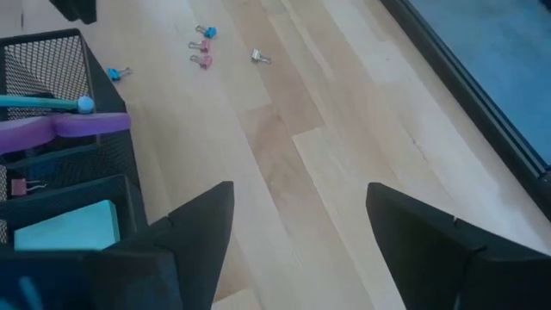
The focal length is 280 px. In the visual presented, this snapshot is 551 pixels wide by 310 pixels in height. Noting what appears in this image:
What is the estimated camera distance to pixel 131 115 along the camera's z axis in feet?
0.97

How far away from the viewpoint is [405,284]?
0.08m

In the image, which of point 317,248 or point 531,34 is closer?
point 317,248

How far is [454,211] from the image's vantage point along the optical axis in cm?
30.1

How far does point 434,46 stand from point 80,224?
460 mm

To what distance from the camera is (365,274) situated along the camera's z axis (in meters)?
0.26

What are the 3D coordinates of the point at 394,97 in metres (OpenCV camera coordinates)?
(0.148, -0.072, 0.357)

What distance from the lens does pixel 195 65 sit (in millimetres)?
335

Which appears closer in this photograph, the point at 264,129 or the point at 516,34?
the point at 264,129

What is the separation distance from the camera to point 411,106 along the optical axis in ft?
1.17

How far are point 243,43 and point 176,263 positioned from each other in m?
0.34

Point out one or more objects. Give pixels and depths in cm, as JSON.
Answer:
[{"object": "teal pen", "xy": [43, 102], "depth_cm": 19.5}]

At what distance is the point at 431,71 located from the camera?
0.39 m

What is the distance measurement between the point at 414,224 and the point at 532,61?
7.689 feet

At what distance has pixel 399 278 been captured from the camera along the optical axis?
8.6cm

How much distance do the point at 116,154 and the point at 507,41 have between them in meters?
2.35

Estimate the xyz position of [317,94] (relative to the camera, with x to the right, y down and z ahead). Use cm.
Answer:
(4.8, -7.2, 34.2)
